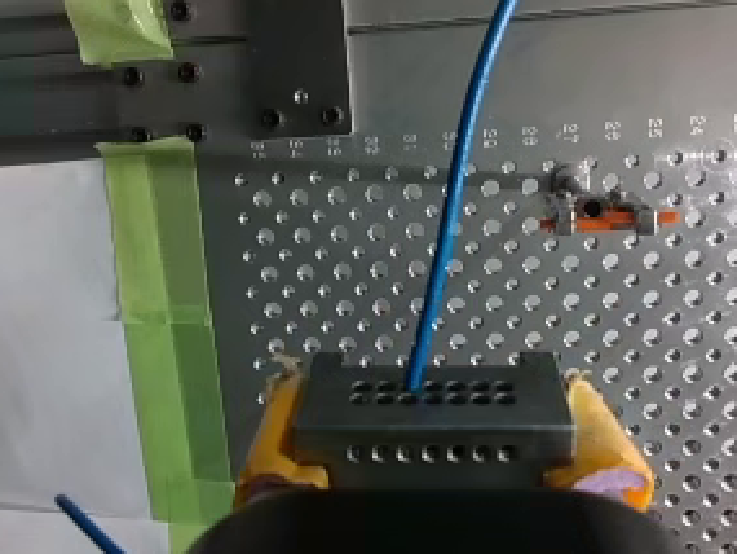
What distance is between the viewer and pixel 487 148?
0.389 m

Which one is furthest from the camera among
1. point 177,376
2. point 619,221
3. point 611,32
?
point 177,376

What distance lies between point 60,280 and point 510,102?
0.858 ft

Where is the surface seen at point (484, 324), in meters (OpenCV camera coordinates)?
(0.061, 0.025, 0.405)

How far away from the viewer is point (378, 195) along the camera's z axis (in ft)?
1.323

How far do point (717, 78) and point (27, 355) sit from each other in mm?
395

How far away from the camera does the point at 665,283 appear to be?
1.269 feet

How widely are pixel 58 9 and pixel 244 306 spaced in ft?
0.587

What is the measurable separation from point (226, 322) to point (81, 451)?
120 millimetres

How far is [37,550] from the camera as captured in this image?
0.481 metres

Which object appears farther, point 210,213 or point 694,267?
point 210,213

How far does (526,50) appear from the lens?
0.378m

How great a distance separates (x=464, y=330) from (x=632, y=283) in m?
0.090

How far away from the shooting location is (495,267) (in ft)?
1.323

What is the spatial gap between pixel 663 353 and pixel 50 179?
0.337 m

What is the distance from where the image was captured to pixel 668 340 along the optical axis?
1.282ft

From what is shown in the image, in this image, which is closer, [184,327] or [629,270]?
[629,270]

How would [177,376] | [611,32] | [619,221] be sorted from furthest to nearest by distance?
[177,376] → [611,32] → [619,221]

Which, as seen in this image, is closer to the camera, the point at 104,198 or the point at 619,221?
the point at 619,221

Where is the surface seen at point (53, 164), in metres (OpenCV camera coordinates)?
(-0.167, -0.060, 0.431)

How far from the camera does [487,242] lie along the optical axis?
1.303 feet

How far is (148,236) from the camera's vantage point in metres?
0.428

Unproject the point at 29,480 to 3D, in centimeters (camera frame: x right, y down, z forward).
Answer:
(-19.9, 12.0, 47.1)
